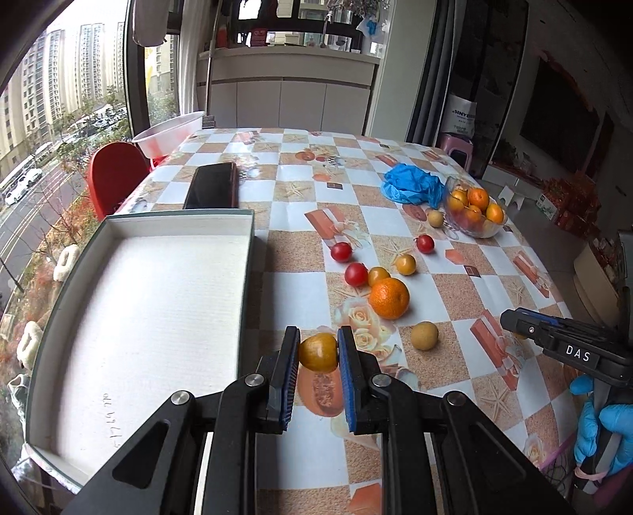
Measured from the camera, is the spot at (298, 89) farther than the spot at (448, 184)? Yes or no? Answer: Yes.
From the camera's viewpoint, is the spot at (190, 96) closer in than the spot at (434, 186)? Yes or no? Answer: No.
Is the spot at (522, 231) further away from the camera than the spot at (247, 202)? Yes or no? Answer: Yes.
